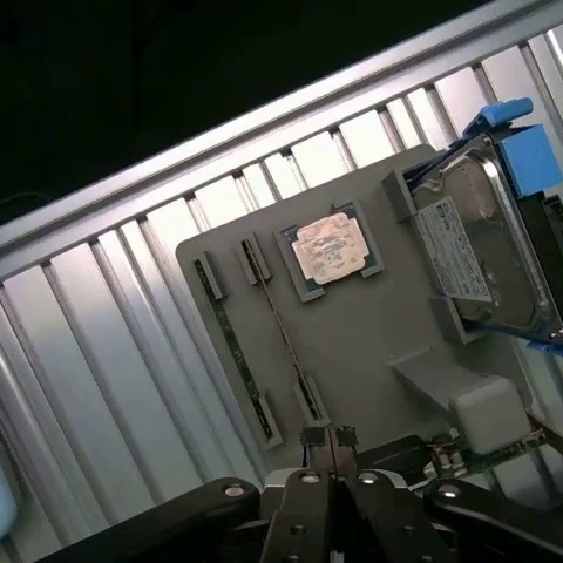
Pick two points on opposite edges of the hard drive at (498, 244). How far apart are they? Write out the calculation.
Physical span ≈ 10.1 cm
Edges: (461, 147), (535, 340)
Span in pixels = √((535 − 461)² + (340 − 147)²) = 207 px
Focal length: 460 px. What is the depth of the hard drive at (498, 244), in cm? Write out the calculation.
Distance = focal length × physical span / span in pixels = 460 × 10.1 / 207 = 22.4 cm
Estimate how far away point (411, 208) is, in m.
0.303
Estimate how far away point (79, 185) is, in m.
1.125
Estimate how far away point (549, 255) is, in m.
0.196
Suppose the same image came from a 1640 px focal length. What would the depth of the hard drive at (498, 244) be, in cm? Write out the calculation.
Distance = focal length × physical span / span in pixels = 1640 × 10.1 / 207 = 80.0 cm
